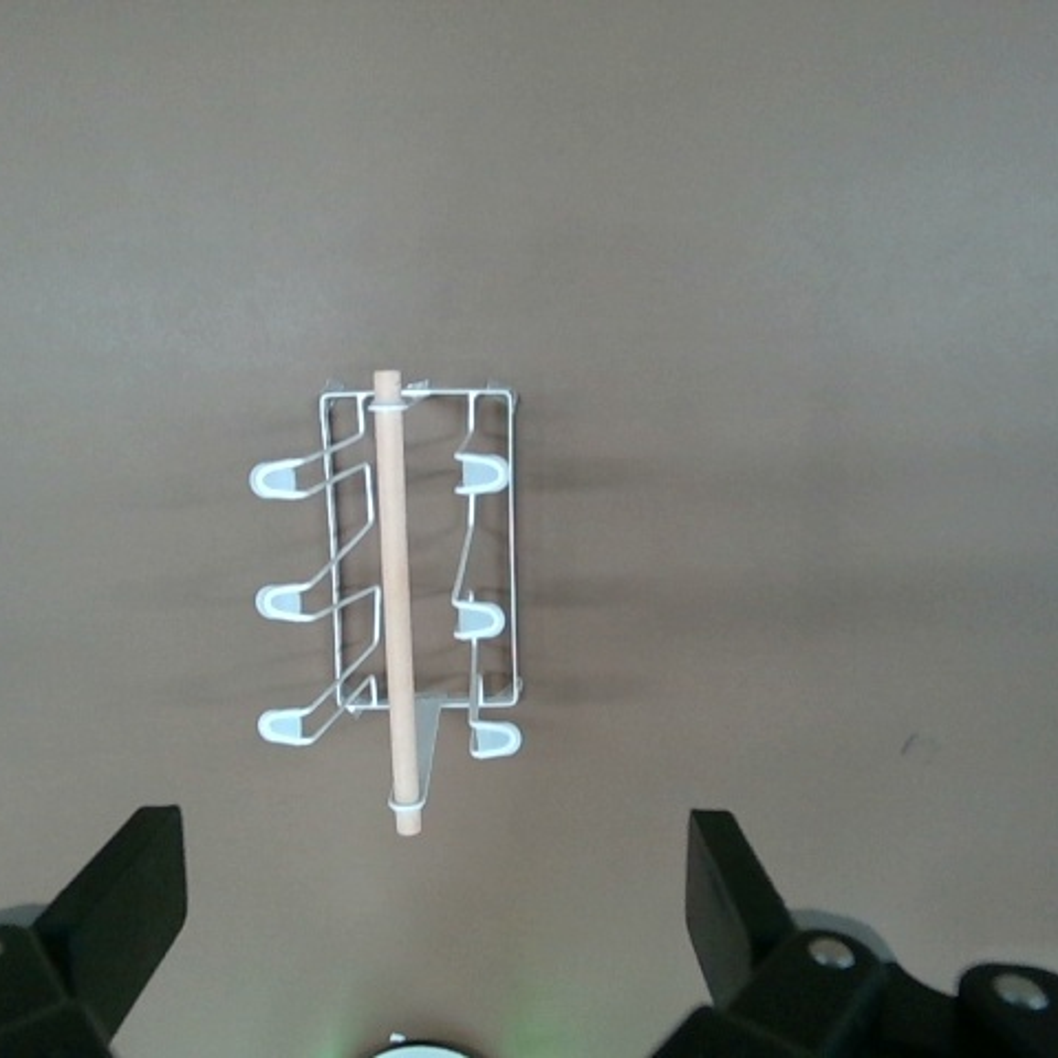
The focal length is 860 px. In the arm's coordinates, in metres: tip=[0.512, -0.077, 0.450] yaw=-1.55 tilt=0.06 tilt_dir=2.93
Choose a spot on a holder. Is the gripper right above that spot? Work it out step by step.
Holder: at (400, 598)
Spot straight below the gripper: (484, 533)
Gap right in the picture ≈ -0.040 m
Gap up in the picture ≈ -0.009 m
Picture right, in the arm's axes = (cos(yaw), sin(yaw)) = (cos(-1.55), sin(-1.55)) = (0.021, -1.000)
Picture up, in the arm's axes = (-sin(yaw), cos(yaw)) = (1.000, 0.021)
Move = gap right × picture right + gap up × picture up = -0.040 × (0.021, -1.000) + (-0.009) × (1.000, 0.021) = (-0.010, 0.040) m
Goal = tip + move = (0.512, -0.077) + (-0.010, 0.040) = (0.502, -0.037) m
Distance to move = √((-0.010)² + 0.040²) = 0.041 m
Lined up (within 0.02 m)? 0.041 ≥ 0.02, so no
